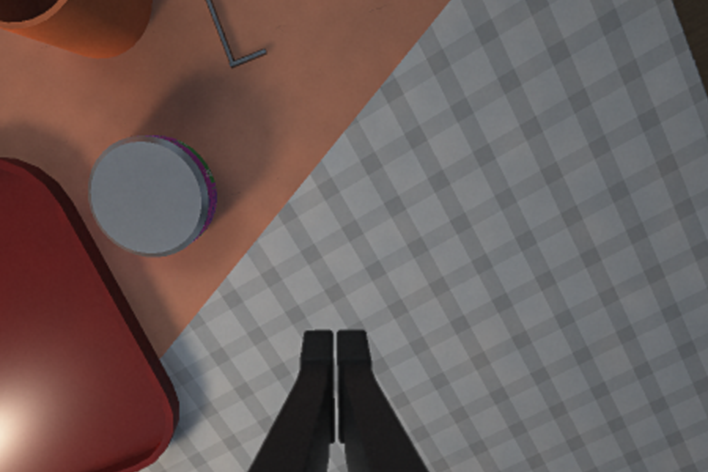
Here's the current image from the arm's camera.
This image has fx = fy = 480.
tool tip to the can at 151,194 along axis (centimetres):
22
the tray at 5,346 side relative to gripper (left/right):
left
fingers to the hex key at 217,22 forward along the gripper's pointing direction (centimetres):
25
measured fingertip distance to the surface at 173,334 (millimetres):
307
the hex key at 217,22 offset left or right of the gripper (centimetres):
8 to the left
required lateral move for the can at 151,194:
left
